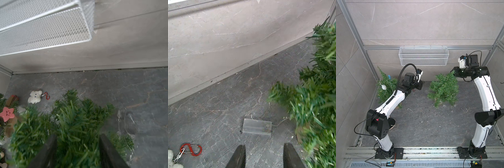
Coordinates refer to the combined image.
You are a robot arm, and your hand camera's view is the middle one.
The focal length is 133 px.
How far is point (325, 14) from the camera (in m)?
0.638
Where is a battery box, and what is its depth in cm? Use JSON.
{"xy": [256, 129], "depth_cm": 37.0}
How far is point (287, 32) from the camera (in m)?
0.556
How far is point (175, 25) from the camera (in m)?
0.300
